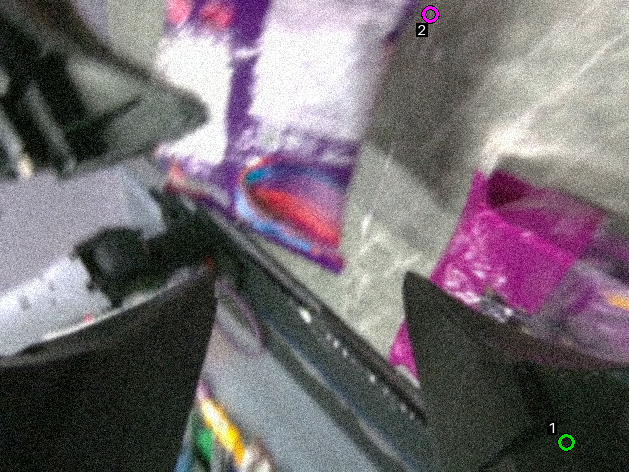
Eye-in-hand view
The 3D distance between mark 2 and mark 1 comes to 241 mm.
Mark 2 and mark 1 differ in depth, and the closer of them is mark 1.
